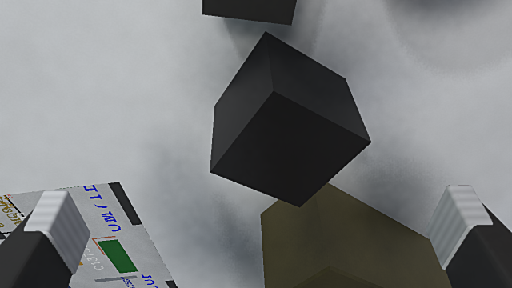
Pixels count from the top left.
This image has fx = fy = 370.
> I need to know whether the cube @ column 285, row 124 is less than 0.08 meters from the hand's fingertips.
yes
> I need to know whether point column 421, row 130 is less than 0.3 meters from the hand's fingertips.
yes
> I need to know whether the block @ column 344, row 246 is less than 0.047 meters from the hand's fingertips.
no
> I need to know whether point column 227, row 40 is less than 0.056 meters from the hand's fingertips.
no
